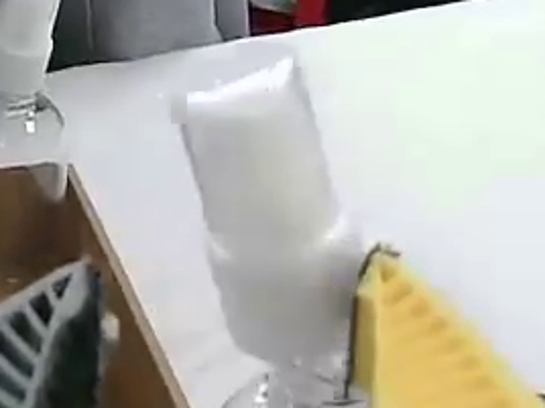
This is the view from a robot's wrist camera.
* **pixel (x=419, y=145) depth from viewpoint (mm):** 573
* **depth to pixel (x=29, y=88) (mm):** 330
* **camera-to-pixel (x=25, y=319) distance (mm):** 109
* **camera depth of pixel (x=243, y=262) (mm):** 139
